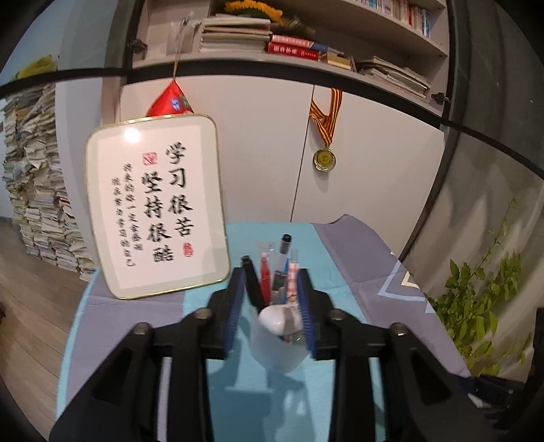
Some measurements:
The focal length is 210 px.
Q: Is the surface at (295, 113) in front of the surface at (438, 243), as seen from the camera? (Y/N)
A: Y
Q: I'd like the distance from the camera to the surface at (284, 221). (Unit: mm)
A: 648 millimeters
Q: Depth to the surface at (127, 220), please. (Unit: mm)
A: 224 millimeters
